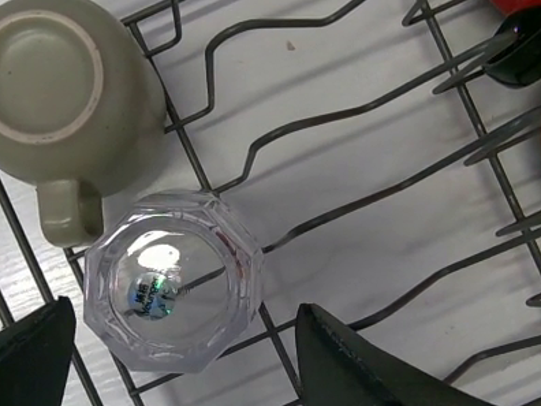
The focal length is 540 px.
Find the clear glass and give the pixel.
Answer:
(170,278)

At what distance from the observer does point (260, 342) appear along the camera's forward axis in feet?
0.763

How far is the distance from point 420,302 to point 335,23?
12.8cm

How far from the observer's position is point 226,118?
0.782 feet

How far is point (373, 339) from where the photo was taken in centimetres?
24.0

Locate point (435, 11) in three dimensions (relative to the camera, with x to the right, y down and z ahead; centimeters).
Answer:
(6.7, -7.8, 23.6)

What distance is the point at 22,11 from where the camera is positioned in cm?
15.6

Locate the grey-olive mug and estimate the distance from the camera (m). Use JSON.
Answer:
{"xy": [56, 89], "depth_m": 0.156}

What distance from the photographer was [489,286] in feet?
0.810

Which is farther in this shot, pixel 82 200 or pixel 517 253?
pixel 517 253

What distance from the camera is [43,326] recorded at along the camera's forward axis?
117 millimetres

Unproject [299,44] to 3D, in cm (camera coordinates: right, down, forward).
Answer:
(1.2, -6.9, 24.4)

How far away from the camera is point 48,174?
6.31 inches

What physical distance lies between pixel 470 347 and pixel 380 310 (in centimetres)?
4.4

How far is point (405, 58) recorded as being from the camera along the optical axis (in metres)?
0.248

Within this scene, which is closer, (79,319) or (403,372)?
(403,372)

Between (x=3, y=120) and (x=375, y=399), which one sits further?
(x=3, y=120)

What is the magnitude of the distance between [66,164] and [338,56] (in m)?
0.135

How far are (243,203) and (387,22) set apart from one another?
0.101 metres
